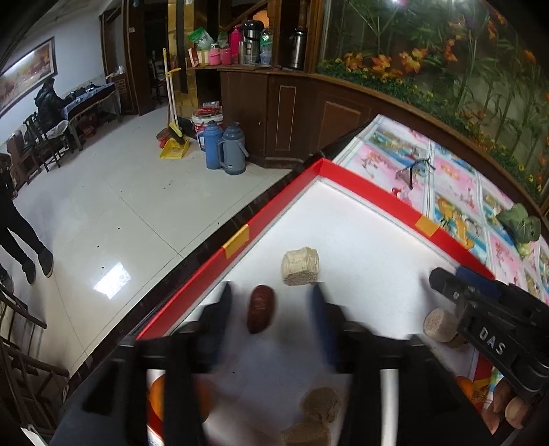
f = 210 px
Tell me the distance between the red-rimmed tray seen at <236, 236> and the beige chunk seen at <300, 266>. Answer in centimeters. 4.5 centimeters
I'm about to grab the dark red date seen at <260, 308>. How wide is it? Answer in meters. 0.016 meters
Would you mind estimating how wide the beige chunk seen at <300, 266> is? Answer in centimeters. 2.6 centimeters
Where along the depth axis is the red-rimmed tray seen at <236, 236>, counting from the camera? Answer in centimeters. 13.8 centimeters
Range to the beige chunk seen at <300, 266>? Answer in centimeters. 13.3 centimeters
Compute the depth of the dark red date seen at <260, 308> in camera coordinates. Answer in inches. 4.6 inches
